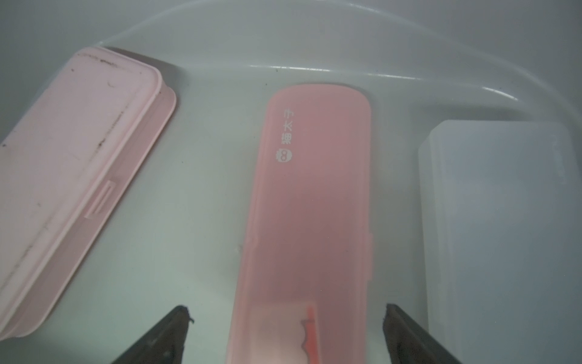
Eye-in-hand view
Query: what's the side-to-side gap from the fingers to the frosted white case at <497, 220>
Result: Close to 0.124 m to the right.
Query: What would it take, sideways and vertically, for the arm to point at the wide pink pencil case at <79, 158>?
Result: Roughly 0.146 m to the left and 0.044 m up.
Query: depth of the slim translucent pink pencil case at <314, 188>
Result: Roughly 0.137 m.
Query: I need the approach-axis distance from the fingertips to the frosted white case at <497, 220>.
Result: 0.039 m.
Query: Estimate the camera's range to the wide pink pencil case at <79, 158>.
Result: Its depth is about 0.142 m.
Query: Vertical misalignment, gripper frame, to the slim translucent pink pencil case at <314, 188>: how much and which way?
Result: I'd say 0.028 m up.
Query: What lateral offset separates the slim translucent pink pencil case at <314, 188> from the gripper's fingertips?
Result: It comes to 0.017 m to the right.
